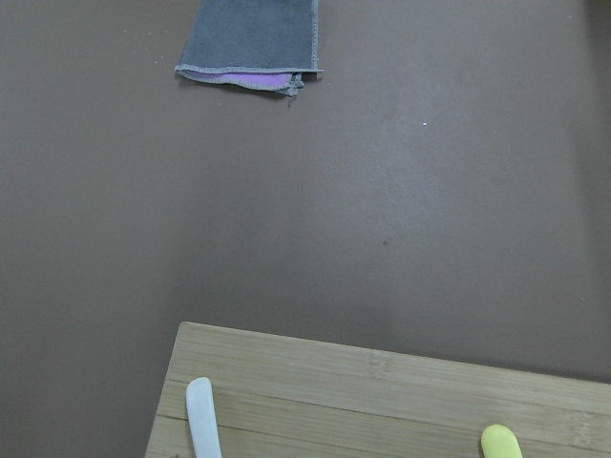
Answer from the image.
distance from camera to the point at (540, 67) ... 0.421 metres
distance from camera to the point at (33, 60) ... 0.442 metres
distance from camera to the point at (17, 240) ... 0.365 metres
distance from camera to the point at (306, 224) ... 0.364 metres
distance from camera to the point at (93, 209) ... 0.375 metres
distance from camera to the point at (99, 37) ... 0.451 metres
sensor-to-point at (79, 198) distance ... 0.379 metres
Euclidean the point at (33, 60)–the point at (93, 209) ... 0.191 metres
